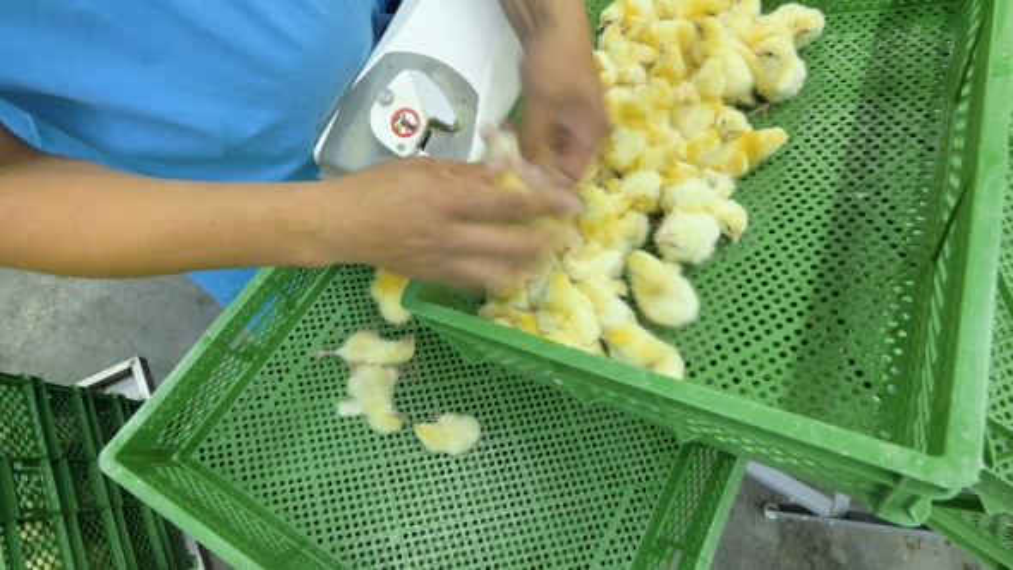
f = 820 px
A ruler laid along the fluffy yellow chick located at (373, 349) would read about 3.5 inches.
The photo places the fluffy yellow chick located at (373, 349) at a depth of 29.5 inches.
